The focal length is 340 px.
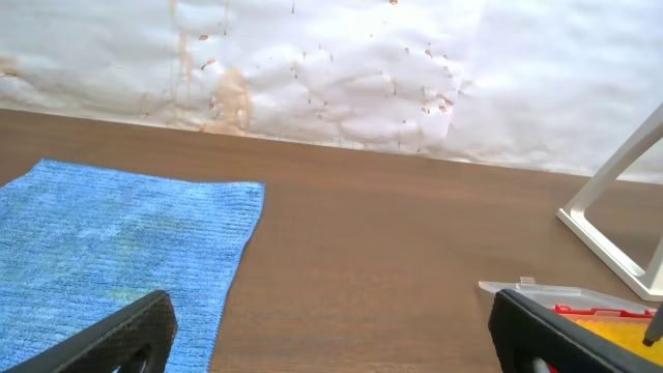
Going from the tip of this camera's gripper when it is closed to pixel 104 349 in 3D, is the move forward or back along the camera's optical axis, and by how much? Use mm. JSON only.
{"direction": "back", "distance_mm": 23}

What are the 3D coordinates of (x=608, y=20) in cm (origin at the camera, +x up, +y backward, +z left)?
(26.9, -53.4, -45.5)

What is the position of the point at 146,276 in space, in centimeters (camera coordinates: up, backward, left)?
(-8.0, -30.4, 16.2)

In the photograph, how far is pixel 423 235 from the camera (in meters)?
0.419

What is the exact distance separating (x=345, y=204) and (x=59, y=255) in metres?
0.315

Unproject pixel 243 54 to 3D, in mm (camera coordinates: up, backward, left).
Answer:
(217, -543, 131)

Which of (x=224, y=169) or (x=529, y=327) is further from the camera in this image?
(x=224, y=169)

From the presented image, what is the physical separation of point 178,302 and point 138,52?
0.442m

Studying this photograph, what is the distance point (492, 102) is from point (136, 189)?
22.82 inches

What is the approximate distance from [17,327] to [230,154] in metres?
0.337

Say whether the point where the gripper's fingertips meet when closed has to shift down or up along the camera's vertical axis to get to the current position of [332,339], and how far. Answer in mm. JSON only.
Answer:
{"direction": "down", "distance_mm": 90}

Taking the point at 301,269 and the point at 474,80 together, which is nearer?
the point at 301,269

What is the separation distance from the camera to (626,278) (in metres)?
0.389

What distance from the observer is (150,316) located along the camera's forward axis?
0.090 meters

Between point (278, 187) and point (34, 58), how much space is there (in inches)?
18.19

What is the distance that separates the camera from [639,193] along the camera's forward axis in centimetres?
62.3

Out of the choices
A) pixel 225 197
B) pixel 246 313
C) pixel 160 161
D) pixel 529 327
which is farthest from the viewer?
pixel 160 161

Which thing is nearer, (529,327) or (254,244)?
(529,327)

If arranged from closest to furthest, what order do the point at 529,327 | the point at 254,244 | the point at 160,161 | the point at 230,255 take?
the point at 529,327 < the point at 230,255 < the point at 254,244 < the point at 160,161

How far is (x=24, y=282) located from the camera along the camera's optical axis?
280mm

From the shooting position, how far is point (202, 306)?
286mm

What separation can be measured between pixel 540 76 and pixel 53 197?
735mm

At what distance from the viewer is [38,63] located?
0.545 metres

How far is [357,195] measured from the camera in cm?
48.0

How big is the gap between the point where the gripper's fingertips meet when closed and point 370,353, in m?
0.205

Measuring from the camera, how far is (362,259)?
0.368m

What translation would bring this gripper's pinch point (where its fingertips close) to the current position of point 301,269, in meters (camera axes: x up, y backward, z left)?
(-0.048, -0.245, 0.023)
